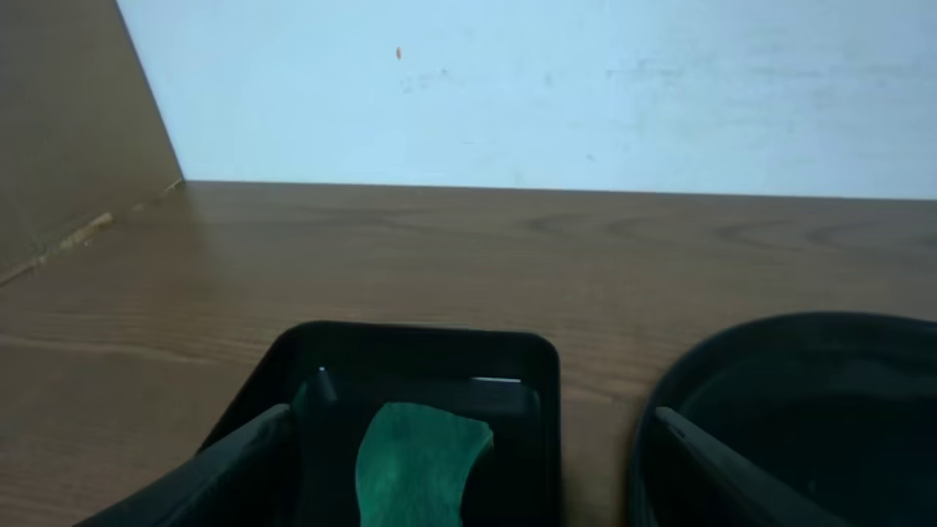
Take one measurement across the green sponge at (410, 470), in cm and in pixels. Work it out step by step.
True size ≈ 6.0 cm
Edges: (357, 456), (465, 485)
Apparent size = √((465 - 357)² + (485 - 456)²) = 112 px
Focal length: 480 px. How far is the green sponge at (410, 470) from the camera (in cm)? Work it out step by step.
Distance from the camera = focal length · true size / apparent size = 480 · 6.0 / 112 = 25.7 cm
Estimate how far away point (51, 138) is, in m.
0.517
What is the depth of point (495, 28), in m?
0.518
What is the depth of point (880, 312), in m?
0.376
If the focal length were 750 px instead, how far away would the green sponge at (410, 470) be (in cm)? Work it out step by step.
Distance from the camera = focal length · true size / apparent size = 750 · 6.0 / 112 = 40.2 cm
